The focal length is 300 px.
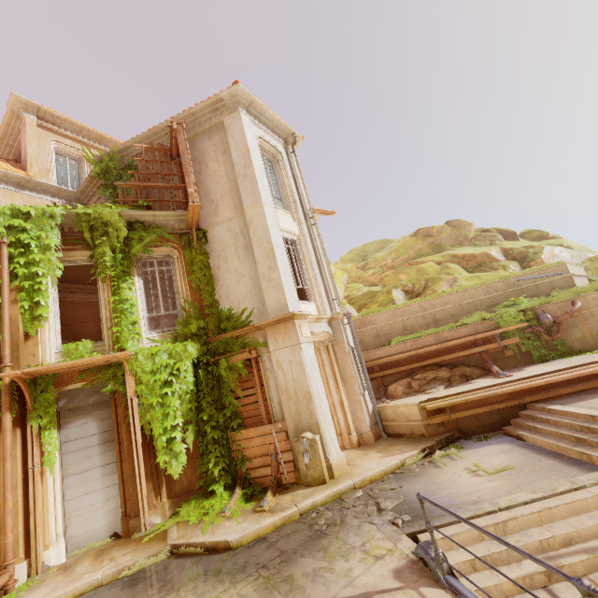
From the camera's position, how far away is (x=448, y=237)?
24734mm

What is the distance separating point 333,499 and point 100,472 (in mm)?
6069

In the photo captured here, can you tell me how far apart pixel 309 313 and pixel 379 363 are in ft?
16.1

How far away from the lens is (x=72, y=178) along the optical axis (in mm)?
14352

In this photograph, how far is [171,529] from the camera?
7188 millimetres

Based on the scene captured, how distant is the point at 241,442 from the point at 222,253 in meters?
5.99

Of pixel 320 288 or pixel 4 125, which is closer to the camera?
pixel 320 288

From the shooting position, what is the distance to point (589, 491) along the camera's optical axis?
505cm

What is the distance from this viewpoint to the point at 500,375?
32.9 ft

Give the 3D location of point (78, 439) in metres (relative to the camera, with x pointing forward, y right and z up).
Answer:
(7.88, -5.82, -3.70)

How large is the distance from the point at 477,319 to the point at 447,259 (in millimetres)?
10960

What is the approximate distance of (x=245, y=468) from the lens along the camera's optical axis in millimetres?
8359

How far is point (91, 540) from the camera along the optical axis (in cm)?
737

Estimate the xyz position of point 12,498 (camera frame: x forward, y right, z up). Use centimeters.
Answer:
(657, -629, -438)

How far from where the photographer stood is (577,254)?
782 inches

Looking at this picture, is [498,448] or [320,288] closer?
[498,448]

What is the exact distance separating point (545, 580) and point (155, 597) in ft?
19.8

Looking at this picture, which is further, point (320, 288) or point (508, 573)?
point (320, 288)

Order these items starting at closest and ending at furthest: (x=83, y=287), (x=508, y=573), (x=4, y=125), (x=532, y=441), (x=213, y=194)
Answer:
1. (x=508, y=573)
2. (x=532, y=441)
3. (x=213, y=194)
4. (x=83, y=287)
5. (x=4, y=125)

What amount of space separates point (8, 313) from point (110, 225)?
3.47 metres

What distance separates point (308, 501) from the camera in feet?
22.1

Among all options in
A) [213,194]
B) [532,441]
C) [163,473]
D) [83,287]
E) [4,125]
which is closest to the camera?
[532,441]

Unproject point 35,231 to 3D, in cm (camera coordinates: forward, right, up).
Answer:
(834, -733, 189)
